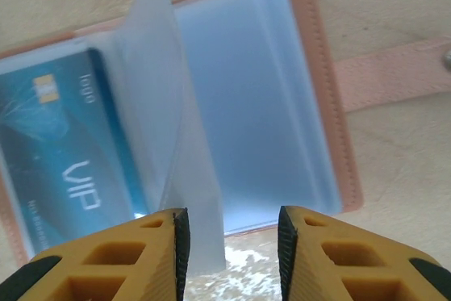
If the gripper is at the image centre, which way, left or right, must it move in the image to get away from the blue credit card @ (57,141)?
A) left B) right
B) right

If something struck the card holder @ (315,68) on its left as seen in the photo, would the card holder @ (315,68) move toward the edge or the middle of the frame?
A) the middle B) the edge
B) the edge

